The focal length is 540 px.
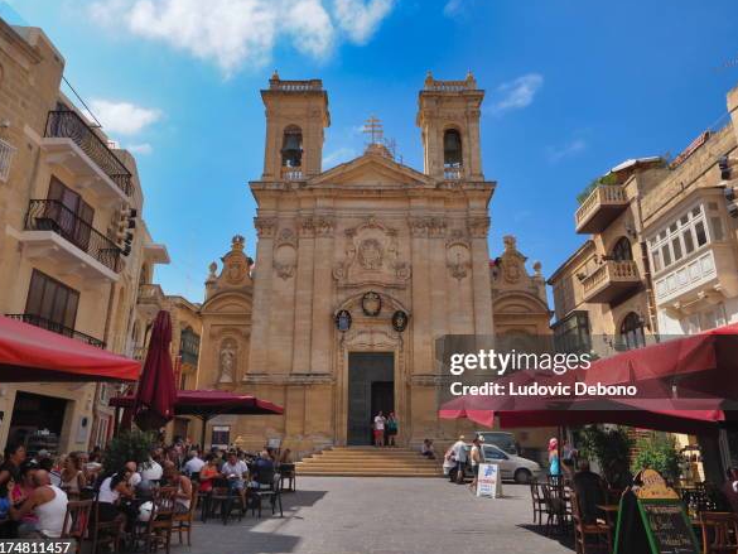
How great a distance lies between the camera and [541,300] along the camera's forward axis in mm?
29982

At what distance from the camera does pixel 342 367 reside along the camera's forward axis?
1031 inches

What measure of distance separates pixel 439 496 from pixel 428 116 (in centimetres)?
2217

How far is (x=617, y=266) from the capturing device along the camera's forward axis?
21.1 meters

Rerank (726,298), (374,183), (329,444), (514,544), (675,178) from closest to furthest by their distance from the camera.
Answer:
(514,544) → (726,298) → (675,178) → (329,444) → (374,183)

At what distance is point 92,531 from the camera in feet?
23.5

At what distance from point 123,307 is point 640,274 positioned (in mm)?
20080

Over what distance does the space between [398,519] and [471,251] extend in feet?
62.4

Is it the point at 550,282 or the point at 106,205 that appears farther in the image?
the point at 550,282

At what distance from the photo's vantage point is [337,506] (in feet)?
41.0

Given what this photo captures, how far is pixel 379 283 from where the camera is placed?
89.4ft

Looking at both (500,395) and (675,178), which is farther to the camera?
(675,178)

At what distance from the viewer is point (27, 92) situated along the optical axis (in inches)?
592

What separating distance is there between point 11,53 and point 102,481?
1245 cm

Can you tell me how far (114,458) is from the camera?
8710 mm

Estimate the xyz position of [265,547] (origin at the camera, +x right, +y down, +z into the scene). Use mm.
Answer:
(-1550, 4040, 8157)

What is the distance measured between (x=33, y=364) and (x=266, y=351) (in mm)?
20636

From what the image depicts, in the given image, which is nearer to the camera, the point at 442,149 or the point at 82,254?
the point at 82,254

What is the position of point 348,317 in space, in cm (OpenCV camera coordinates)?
(-99, 197, 2666)

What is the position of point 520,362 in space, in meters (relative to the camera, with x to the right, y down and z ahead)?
(4.26, 2.41, 15.38)

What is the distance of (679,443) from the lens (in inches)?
715

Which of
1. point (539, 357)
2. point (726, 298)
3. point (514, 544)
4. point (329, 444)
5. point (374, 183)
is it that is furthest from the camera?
point (374, 183)

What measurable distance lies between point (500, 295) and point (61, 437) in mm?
21785
